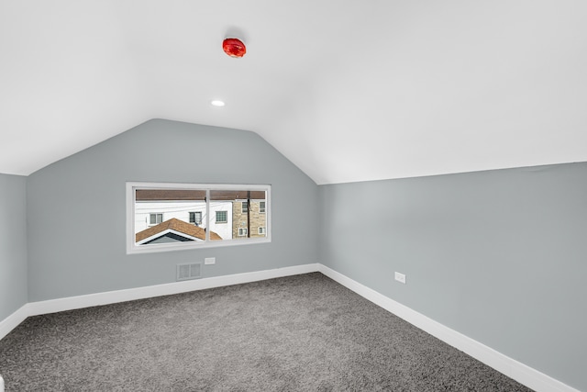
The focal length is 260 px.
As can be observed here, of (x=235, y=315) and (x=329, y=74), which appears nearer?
(x=329, y=74)

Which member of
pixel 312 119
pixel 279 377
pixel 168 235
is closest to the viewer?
pixel 279 377

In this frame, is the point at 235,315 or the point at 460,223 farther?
the point at 235,315

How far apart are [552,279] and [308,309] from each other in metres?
2.19

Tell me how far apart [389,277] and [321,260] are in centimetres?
153

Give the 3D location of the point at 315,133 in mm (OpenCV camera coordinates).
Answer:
(266, -738, 3043)

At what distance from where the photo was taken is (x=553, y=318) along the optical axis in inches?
67.5

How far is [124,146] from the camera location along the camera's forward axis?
10.8ft

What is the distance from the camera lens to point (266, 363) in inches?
82.5

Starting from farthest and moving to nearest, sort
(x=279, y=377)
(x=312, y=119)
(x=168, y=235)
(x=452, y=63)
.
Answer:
(x=168, y=235) > (x=312, y=119) > (x=279, y=377) > (x=452, y=63)

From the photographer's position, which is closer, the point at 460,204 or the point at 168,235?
the point at 460,204

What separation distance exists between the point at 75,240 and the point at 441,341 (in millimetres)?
4095

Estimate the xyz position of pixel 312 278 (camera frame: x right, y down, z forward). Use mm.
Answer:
(300, 1318, 4105)

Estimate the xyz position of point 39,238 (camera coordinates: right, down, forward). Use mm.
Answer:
(-2878, 479, 2918)

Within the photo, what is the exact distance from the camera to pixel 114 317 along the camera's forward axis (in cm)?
285

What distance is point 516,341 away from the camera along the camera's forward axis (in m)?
1.89

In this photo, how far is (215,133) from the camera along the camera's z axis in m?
3.78

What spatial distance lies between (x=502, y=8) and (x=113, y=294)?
431 cm

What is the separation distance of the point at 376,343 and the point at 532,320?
1.17 metres

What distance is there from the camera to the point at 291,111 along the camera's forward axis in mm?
2891

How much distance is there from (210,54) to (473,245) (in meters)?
2.59

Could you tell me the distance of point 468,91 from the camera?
1.57 m

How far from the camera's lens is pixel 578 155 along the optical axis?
1570mm
